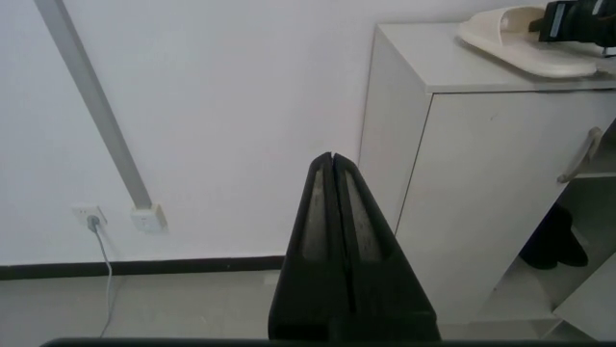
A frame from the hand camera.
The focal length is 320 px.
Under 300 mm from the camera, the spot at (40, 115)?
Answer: no
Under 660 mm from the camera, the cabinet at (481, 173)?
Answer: yes
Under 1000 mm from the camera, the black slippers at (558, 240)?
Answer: yes
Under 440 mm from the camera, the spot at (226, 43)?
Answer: no
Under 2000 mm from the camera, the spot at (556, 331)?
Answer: yes
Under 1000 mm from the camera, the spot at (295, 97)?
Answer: yes
